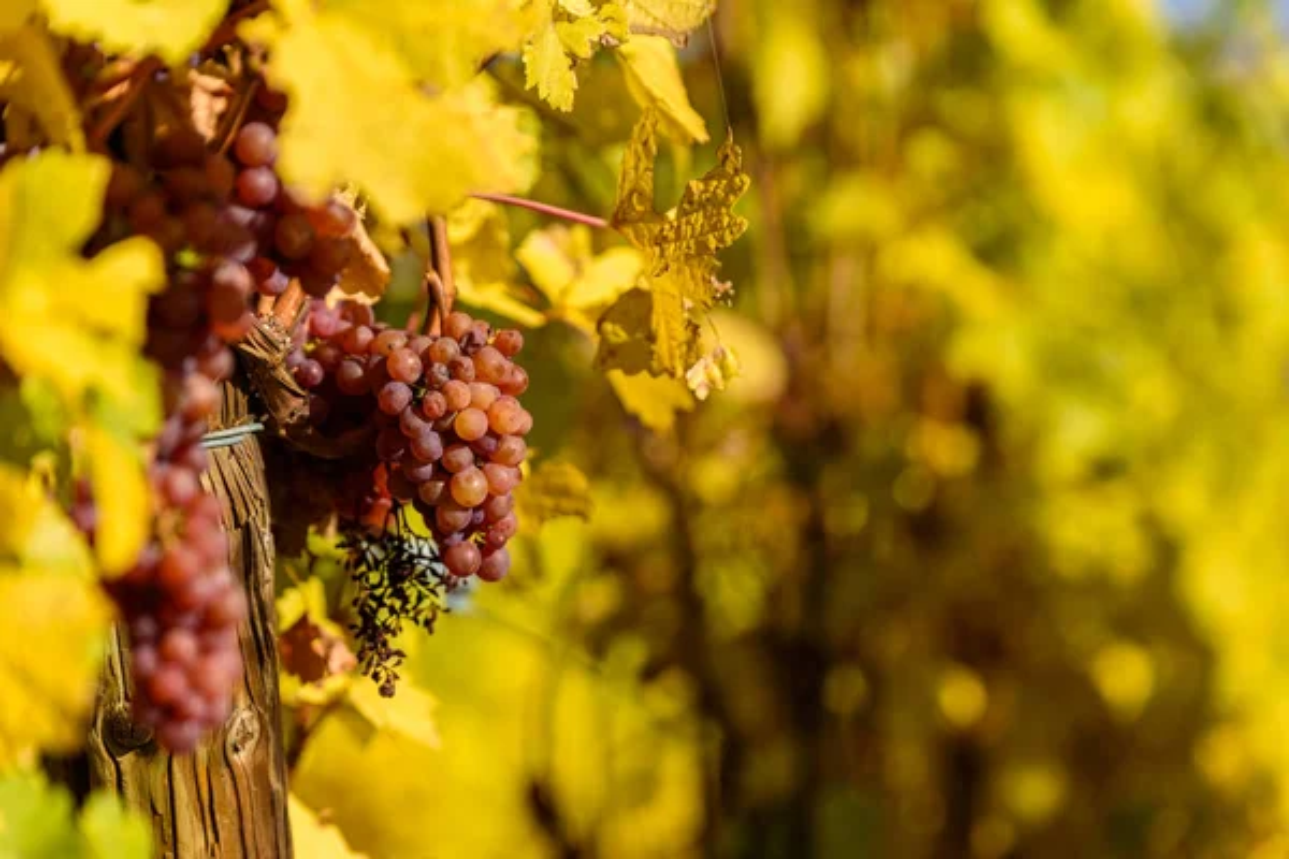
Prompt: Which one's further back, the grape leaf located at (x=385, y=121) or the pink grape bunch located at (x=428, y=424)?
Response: pink grape bunch

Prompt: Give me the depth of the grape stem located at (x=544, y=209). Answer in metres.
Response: 1.007

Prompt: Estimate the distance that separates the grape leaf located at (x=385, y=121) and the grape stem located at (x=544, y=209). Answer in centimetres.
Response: 26.0

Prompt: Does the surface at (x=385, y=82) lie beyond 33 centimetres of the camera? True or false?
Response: True.

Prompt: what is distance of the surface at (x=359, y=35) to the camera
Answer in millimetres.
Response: 762

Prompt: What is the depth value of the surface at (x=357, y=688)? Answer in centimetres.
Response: 117.3

